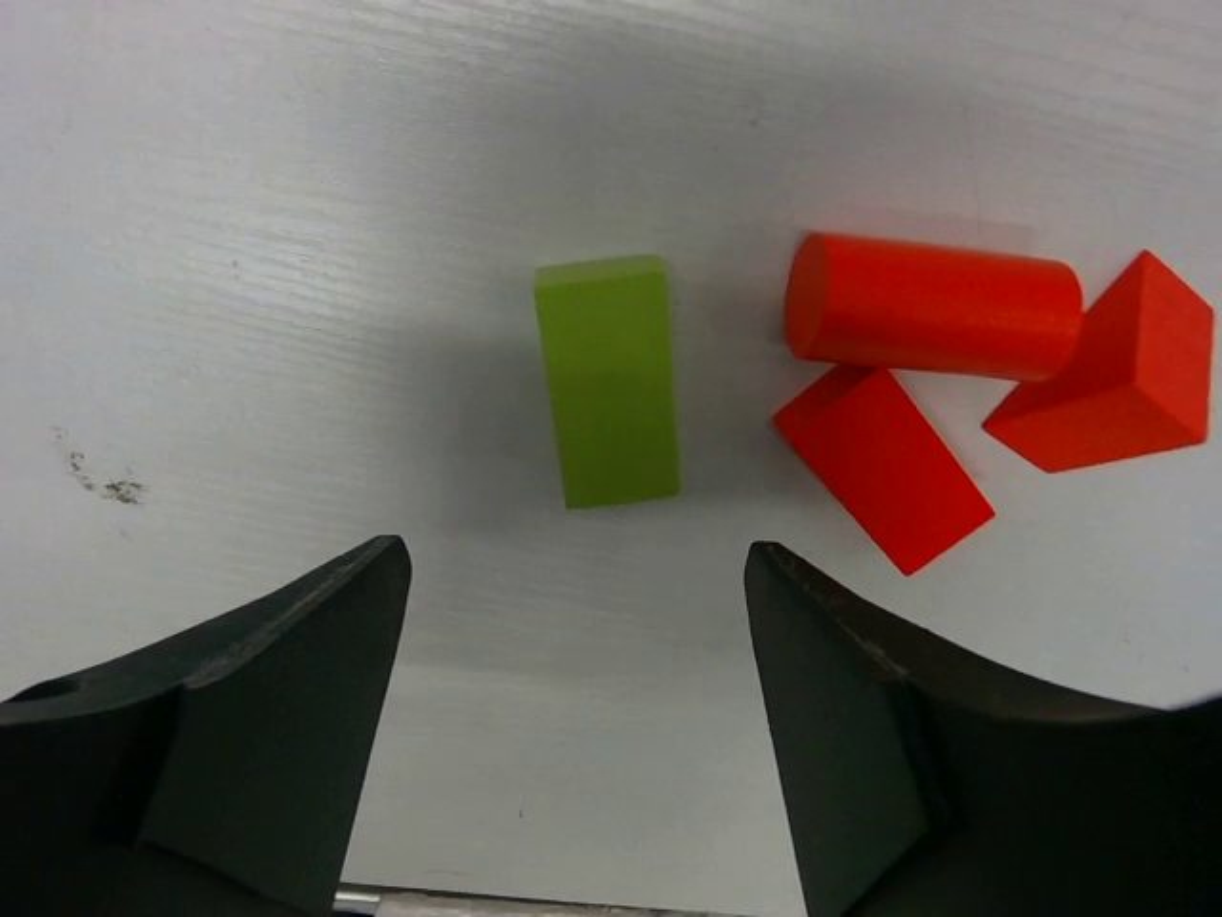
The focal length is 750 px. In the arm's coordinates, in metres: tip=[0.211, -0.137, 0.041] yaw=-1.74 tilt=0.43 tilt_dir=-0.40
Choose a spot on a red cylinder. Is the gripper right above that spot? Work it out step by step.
Red cylinder: pixel (932, 306)
Going straight down, the gripper lands at: (570, 509)
Error right in the picture ~ 0.066 m
Error up in the picture ~ 0.049 m
Picture right, in the arm's axes = (cos(yaw), sin(yaw)) = (cos(-1.74), sin(-1.74)) = (-0.168, -0.986)
Picture up, in the arm's axes = (-sin(yaw), cos(yaw)) = (0.986, -0.168)
Move = error right * picture right + error up * picture up = 0.066 * (-0.168, -0.986) + 0.049 * (0.986, -0.168) = (0.037, -0.073) m
New position = tip + move = (0.211, -0.137) + (0.037, -0.073) = (0.248, -0.210) m
Length of the move = sqrt(0.037**2 + (-0.073)**2) = 0.082 m
Lined up (within 0.02 m)? 0.082 >= 0.02, so no
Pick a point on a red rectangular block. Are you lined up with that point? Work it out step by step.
Red rectangular block: pixel (883, 469)
Going straight down, the gripper lands at: (570, 509)
Error right in the picture ~ 0.068 m
Error up in the picture ~ 0.010 m
Picture right, in the arm's axes = (cos(yaw), sin(yaw)) = (cos(-1.74), sin(-1.74)) = (-0.168, -0.986)
Picture up, in the arm's axes = (-sin(yaw), cos(yaw)) = (0.986, -0.168)
Move = error right * picture right + error up * picture up = 0.068 * (-0.168, -0.986) + 0.010 * (0.986, -0.168) = (-0.002, -0.069) m
New position = tip + move = (0.211, -0.137) + (-0.002, -0.069) = (0.209, -0.206) m
Length of the move = sqrt((-0.002)**2 + (-0.069)**2) = 0.069 m
Lined up (within 0.02 m)? 0.069 >= 0.02, so no
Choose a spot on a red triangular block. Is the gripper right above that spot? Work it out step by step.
Red triangular block: pixel (1116, 367)
Going straight down, the gripper lands at: (570, 509)
Error right in the picture ~ 0.109 m
Error up in the picture ~ 0.035 m
Picture right, in the arm's axes = (cos(yaw), sin(yaw)) = (cos(-1.74), sin(-1.74)) = (-0.168, -0.986)
Picture up, in the arm's axes = (-sin(yaw), cos(yaw)) = (0.986, -0.168)
Move = error right * picture right + error up * picture up = 0.109 * (-0.168, -0.986) + 0.035 * (0.986, -0.168) = (0.016, -0.113) m
New position = tip + move = (0.211, -0.137) + (0.016, -0.113) = (0.227, -0.250) m
Length of the move = sqrt(0.016**2 + (-0.113)**2) = 0.114 m
Lined up (within 0.02 m)? 0.114 >= 0.02, so no
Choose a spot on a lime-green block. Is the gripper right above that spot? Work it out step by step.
Lime-green block: pixel (610, 381)
Going straight down, the gripper lands at: (570, 509)
Error right in the picture ~ 0.008 m
Error up in the picture ~ 0.031 m
Picture right, in the arm's axes = (cos(yaw), sin(yaw)) = (cos(-1.74), sin(-1.74)) = (-0.168, -0.986)
Picture up, in the arm's axes = (-sin(yaw), cos(yaw)) = (0.986, -0.168)
Move = error right * picture right + error up * picture up = 0.008 * (-0.168, -0.986) + 0.031 * (0.986, -0.168) = (0.029, -0.013) m
New position = tip + move = (0.211, -0.137) + (0.029, -0.013) = (0.240, -0.150) m
Length of the move = sqrt(0.029**2 + (-0.013)**2) = 0.032 m
Lined up (within 0.02 m)? 0.032 >= 0.02, so no
